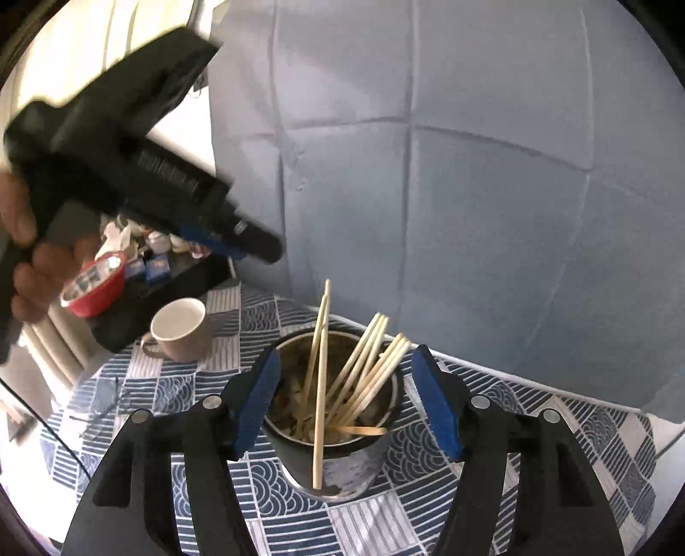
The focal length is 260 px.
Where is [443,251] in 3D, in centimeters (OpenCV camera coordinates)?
(12.5, -4.0, 30.3)

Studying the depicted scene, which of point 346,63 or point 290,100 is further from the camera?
point 290,100

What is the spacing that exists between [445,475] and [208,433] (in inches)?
11.57

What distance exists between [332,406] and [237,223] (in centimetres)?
15.7

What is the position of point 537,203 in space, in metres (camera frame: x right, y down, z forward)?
(0.209, -0.086, 0.213)

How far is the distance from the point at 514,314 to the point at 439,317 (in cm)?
10.9

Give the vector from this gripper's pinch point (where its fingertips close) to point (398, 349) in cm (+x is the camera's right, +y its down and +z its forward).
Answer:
(3.8, 0.8, 4.6)

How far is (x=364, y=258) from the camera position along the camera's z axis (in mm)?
372

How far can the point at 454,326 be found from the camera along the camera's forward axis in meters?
0.348

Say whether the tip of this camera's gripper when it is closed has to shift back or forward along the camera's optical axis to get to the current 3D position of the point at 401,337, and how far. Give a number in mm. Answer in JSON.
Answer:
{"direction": "forward", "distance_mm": 49}

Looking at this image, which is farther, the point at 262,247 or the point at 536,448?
the point at 262,247

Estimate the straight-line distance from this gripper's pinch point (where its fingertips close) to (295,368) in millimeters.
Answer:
96

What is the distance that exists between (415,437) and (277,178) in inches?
16.49

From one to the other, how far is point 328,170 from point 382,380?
272mm

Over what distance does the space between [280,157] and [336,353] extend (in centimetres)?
30.0

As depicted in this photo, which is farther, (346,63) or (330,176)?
(330,176)

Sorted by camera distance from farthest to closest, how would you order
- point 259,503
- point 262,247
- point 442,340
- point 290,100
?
1. point 442,340
2. point 290,100
3. point 259,503
4. point 262,247

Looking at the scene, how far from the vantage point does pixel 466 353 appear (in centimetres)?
36.1

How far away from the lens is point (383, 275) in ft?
1.213

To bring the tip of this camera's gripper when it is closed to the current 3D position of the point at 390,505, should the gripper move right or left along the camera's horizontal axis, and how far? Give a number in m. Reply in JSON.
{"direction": "right", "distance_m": 0.052}

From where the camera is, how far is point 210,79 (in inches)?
13.44

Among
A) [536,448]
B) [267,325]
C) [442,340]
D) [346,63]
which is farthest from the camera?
[267,325]

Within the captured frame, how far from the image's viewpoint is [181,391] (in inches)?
12.38

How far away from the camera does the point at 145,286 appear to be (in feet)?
1.400

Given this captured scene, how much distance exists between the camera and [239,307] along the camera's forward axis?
49.1 centimetres

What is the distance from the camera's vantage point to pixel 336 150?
1.010 ft

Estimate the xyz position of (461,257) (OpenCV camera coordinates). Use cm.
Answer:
(14.5, -3.3, 29.4)
